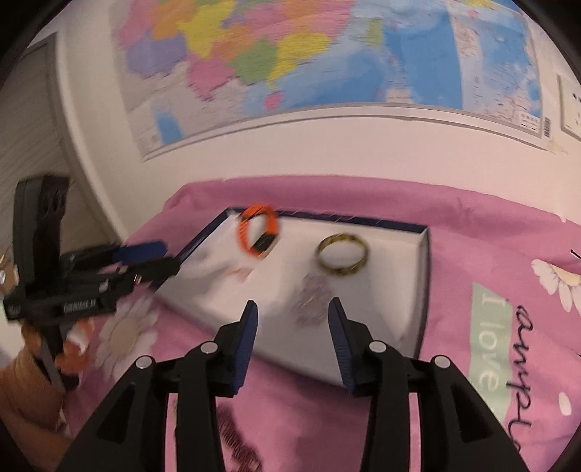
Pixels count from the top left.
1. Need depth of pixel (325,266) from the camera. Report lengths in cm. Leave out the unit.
23.8
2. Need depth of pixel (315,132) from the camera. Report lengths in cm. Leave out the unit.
30.2
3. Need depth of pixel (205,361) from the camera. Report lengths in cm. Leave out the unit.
6.4
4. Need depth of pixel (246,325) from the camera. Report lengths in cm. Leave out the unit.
9.3
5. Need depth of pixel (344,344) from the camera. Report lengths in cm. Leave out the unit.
8.6
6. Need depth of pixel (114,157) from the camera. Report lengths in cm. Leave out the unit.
63.3
